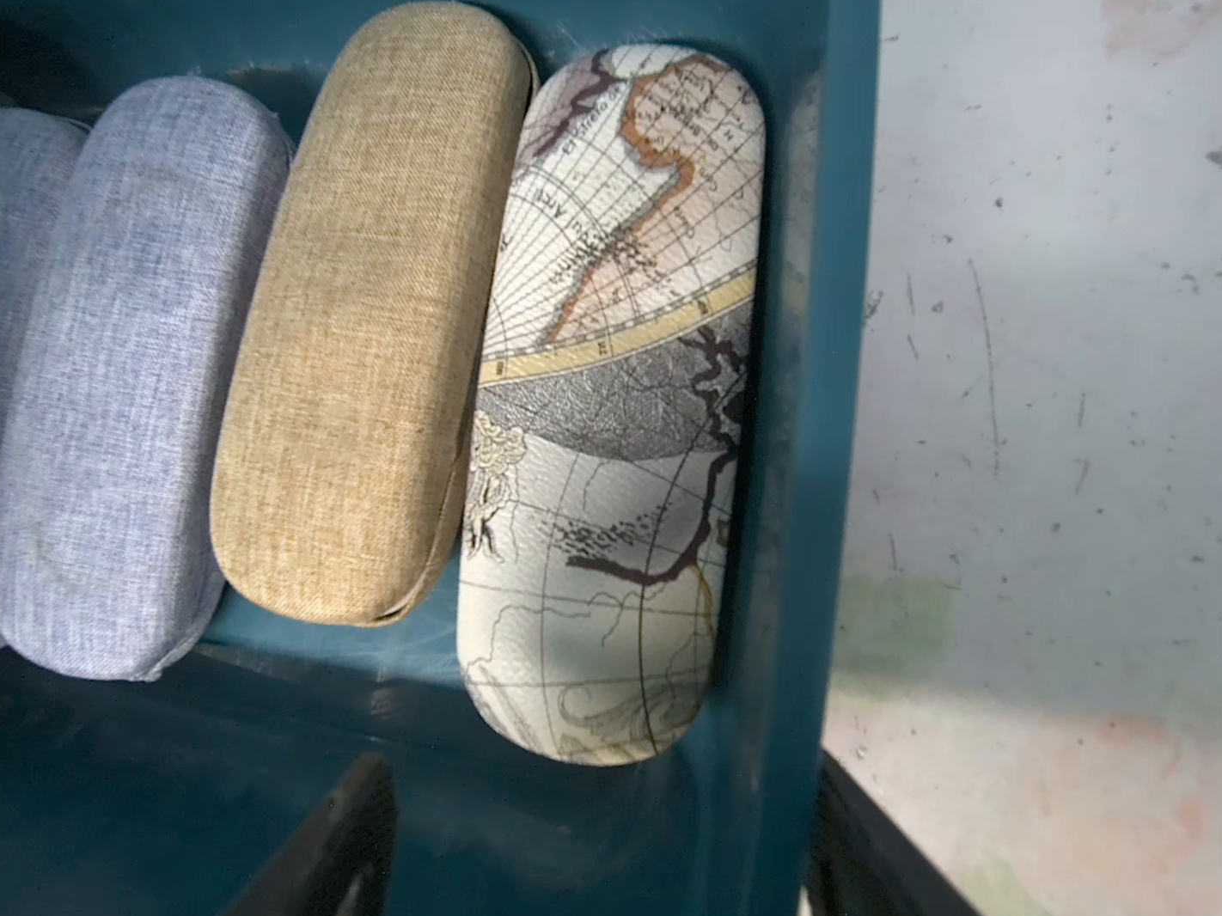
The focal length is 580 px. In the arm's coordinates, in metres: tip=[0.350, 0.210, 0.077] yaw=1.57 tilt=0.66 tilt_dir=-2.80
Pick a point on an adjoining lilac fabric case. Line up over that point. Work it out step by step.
Adjoining lilac fabric case: pixel (103, 578)
Going straight down, the gripper lands at: (609, 716)
Error right in the image ≈ -0.135 m
Error up in the image ≈ 0.024 m
Image right, in the arm's axes = (cos(yaw), sin(yaw)) = (cos(1.57), sin(1.57)) = (0.001, 1.000)
Image up, in the arm's axes = (-sin(yaw), cos(yaw)) = (-1.000, 0.001)
Move = error right × image right + error up × image up = -0.135 × (0.001, 1.000) + 0.024 × (-1.000, 0.001) = (-0.024, -0.135) m
Goal = tip + move = (0.350, 0.210) + (-0.024, -0.135) = (0.326, 0.075) m
Distance to move = √((-0.024)² + (-0.135)²) = 0.137 m
Lined up already (within 0.02 m)? 0.137 ≥ 0.02, so no
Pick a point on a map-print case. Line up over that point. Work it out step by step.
Map-print case: pixel (613, 367)
Going straight down, the gripper lands at: (609, 716)
Error right in the image ≈ 0.002 m
Error up in the image ≈ 0.070 m
Image right, in the arm's axes = (cos(yaw), sin(yaw)) = (cos(1.57), sin(1.57)) = (0.001, 1.000)
Image up, in the arm's axes = (-sin(yaw), cos(yaw)) = (-1.000, 0.001)
Move = error right × image right + error up × image up = 0.002 × (0.001, 1.000) + 0.070 × (-1.000, 0.001) = (-0.070, 0.002) m
Goal = tip + move = (0.350, 0.210) + (-0.070, 0.002) = (0.280, 0.212) m
Distance to move = √((-0.070)² + 0.002²) = 0.070 m
Lined up already (within 0.02 m)? 0.070 ≥ 0.02, so no
